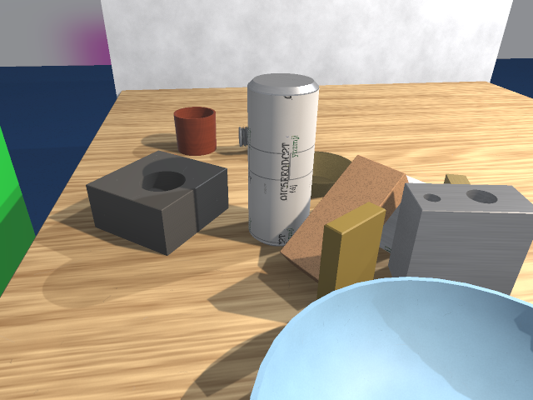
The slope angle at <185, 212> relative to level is 90°.
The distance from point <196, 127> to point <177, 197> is 18.5cm.
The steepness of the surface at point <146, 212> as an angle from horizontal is 90°.
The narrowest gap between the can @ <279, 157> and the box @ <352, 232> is 6.8cm.
